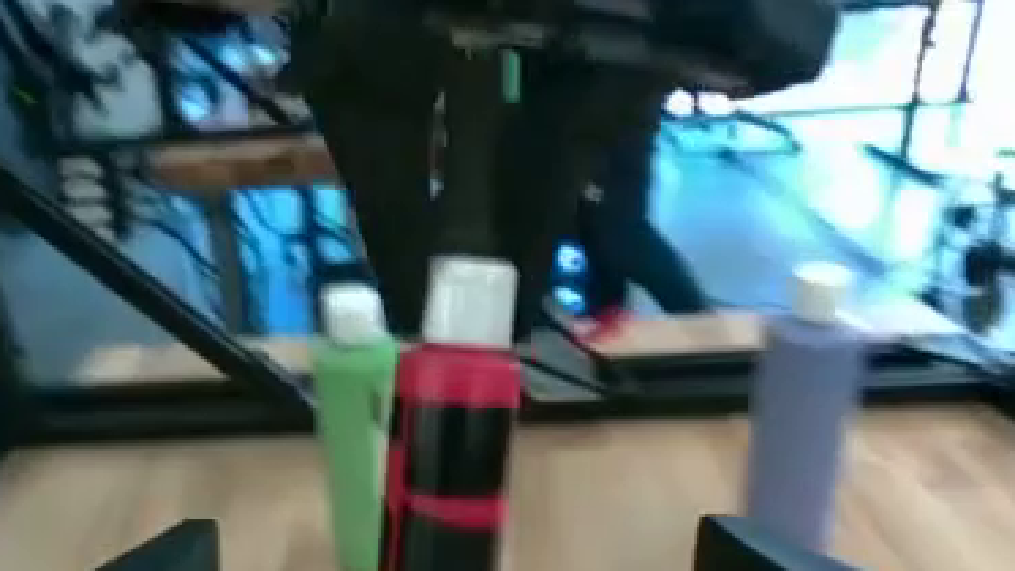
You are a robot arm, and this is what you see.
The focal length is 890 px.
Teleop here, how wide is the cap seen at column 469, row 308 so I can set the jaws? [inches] roughly 0.9 inches
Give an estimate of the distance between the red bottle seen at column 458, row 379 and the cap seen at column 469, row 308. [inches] Approximately 0.7 inches.
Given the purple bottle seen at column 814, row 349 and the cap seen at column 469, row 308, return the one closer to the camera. Closer: the cap
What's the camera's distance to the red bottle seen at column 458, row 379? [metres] About 0.221 metres from the camera.
